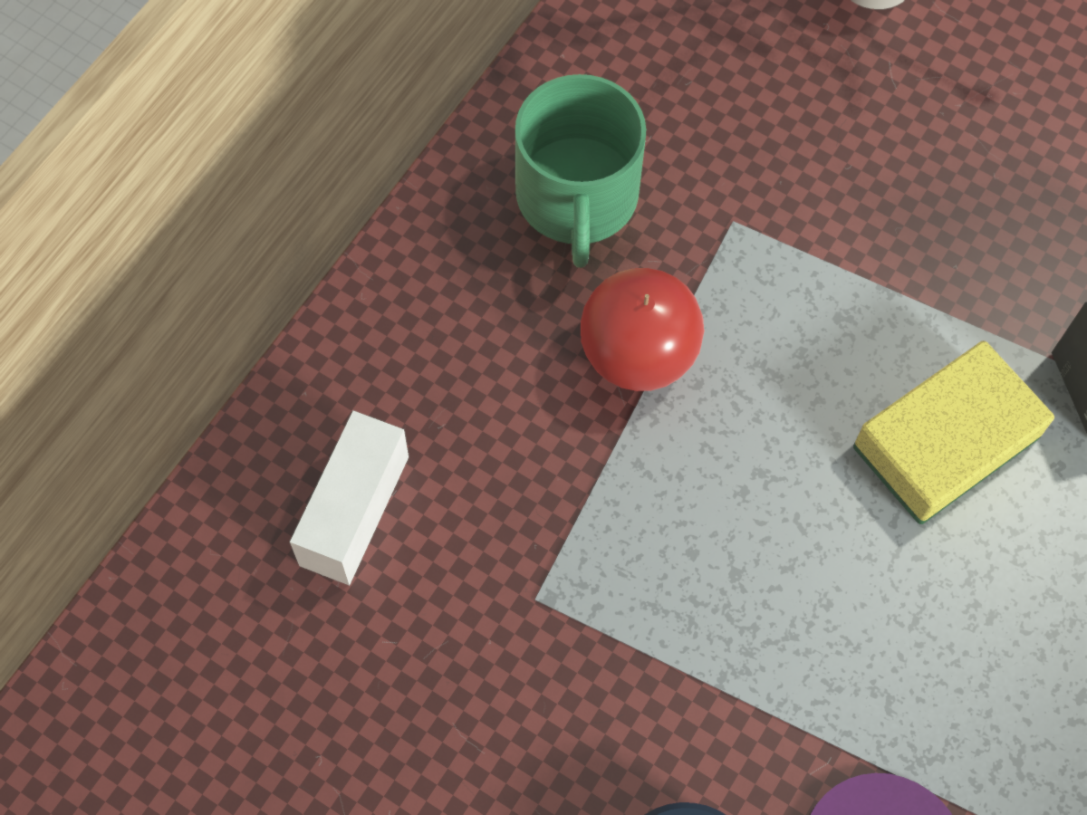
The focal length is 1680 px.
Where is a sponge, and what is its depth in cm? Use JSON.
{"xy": [952, 431], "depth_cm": 103.7}
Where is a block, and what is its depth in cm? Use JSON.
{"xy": [350, 498], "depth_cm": 100.6}
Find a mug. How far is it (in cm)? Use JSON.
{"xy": [579, 148], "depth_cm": 115.4}
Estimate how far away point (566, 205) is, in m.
1.08
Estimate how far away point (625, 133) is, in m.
1.12
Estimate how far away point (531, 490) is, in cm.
105.8
